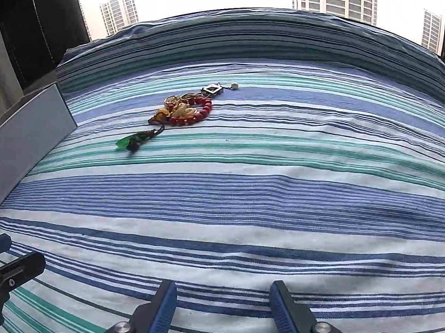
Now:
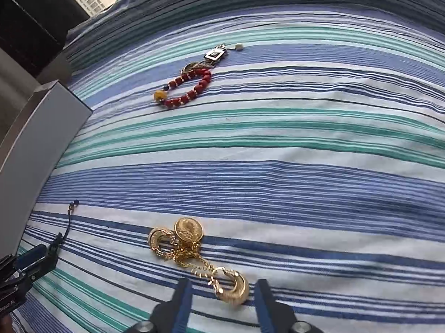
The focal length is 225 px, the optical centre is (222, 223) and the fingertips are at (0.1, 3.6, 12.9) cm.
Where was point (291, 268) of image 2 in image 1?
[312, 271]
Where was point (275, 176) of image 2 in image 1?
[282, 188]
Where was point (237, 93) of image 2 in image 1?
[235, 121]
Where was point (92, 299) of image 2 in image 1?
[51, 320]
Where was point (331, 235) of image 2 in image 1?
[346, 239]
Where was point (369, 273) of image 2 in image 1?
[386, 271]
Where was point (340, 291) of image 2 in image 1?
[364, 290]
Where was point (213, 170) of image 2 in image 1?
[215, 181]
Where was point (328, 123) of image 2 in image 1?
[324, 148]
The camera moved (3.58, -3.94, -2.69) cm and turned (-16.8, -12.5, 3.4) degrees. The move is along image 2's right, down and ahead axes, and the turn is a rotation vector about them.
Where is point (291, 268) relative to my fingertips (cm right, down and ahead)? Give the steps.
Match in image 1: (312, 271)
Lens distortion: small
Without the rotation = (312, 271) rotated by (16.8, 12.5, -3.4) degrees = (375, 198)
Parallax in x = 375 - 291 = 84 px
Pixels from centre = 375 - 222 = 153 px
Depth = (focal length * move right - pixels from centre * move ahead) / parallax = (225 * 3.58 - 153 * (-2.69)) / 84 = (805.5 - (-411.57)) / 84 = 1217.07 / 84 = 14.5 cm
Right of the camera ~ 4.7 cm
Down from the camera ~ 3.0 cm
Offset = (right, down, depth) - fingertips = (4.7, 3.0, 14.5) - (0.1, 3.6, 12.9) = (4.6, -0.6, 1.6) cm
Between the fingers? no
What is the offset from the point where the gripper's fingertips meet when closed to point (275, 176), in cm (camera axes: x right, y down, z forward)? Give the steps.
Match in image 1: (282, 188)
Lens distortion: small
Without the rotation = (282, 188) rotated by (16.8, 12.5, -3.4) degrees = (344, 102)
Parallax in y = 102 - 176 = -74 px
Pixels from centre = 102 - 223 = -121 px
Depth = (focal length * move down - pixels from centre * move ahead) / parallax = (225 * (-3.94) - (-121) * (-2.69)) / (-74) = (-886.5 - 325.49) / (-74) = -1211.99 / (-74) = 16.4 cm
Right of the camera ~ 4.0 cm
Down from the camera ~ -3.5 cm
Offset = (right, down, depth) - fingertips = (4.0, -3.5, 16.4) - (0.1, 3.6, 12.9) = (3.9, -7.1, 3.5) cm
Between the fingers? no
